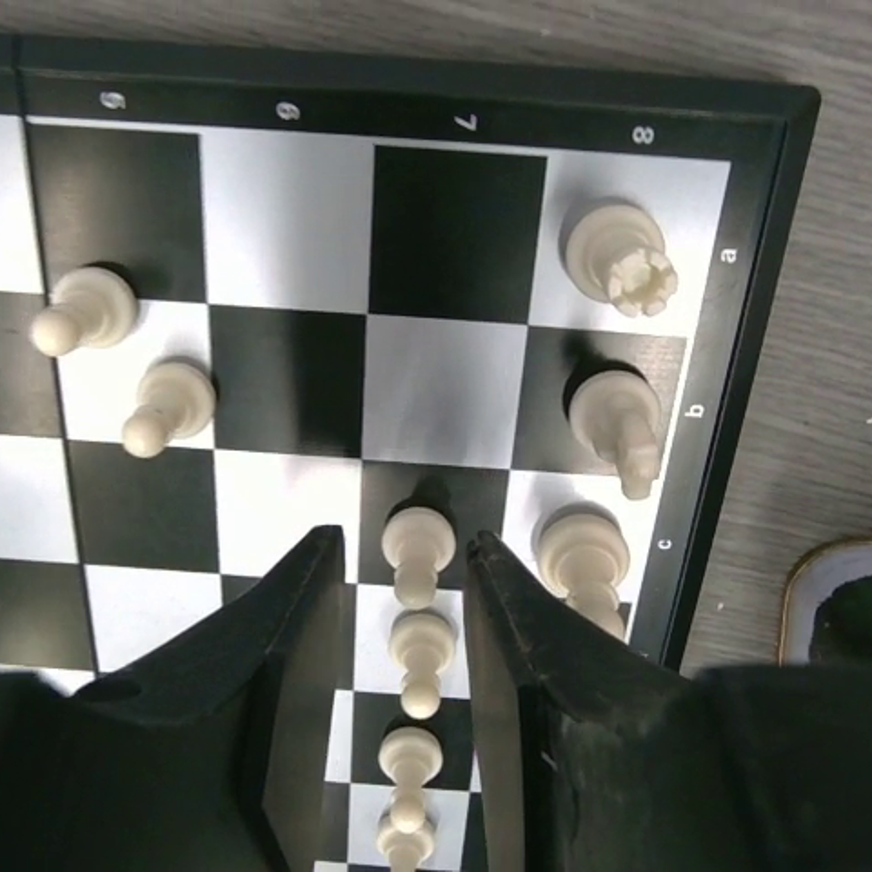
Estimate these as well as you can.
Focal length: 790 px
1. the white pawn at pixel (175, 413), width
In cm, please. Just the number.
1.4
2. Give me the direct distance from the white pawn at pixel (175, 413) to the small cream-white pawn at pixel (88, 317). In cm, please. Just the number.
2.3
